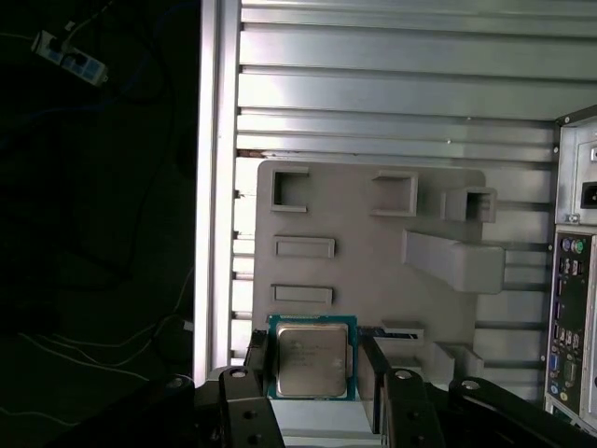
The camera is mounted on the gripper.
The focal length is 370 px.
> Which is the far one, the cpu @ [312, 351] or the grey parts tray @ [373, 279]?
grey parts tray
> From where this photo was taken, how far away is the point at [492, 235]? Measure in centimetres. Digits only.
36.0
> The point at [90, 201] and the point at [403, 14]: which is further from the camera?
point at [90, 201]
